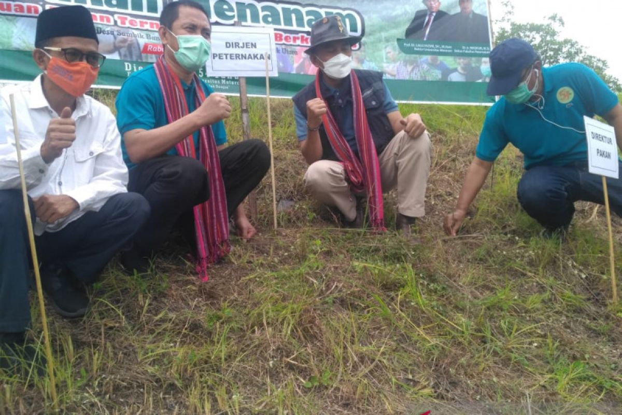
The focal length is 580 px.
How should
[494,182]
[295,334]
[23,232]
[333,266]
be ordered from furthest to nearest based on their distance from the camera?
[494,182] → [333,266] → [295,334] → [23,232]

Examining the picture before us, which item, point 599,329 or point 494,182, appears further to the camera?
point 494,182

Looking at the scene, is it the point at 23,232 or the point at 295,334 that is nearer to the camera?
the point at 23,232

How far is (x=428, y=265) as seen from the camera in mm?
3020

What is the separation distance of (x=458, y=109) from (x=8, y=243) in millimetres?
4273

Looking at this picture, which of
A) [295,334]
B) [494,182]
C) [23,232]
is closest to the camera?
[23,232]

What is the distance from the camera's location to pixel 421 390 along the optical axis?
2.27 metres

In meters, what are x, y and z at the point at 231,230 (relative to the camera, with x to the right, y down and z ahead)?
(-0.46, 0.13, 3.36)

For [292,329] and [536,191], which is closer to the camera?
[292,329]

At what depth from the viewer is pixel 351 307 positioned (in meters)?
2.72

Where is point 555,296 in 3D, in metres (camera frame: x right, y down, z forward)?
(1.28, 0.47, 3.03)

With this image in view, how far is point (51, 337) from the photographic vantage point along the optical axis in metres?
2.32

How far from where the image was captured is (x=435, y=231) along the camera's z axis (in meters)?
3.60

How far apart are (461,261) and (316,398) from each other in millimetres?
1430

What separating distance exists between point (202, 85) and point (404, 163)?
3.97ft

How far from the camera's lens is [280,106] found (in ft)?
16.8

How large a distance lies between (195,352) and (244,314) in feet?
1.11

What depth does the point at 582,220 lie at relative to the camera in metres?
3.96

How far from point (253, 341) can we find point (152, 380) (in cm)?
44

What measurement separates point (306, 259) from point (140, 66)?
88.3 inches

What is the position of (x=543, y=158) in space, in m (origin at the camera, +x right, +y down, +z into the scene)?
(1.35, -0.28, 3.36)

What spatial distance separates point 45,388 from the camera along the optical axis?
6.63ft

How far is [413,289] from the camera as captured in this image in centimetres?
282
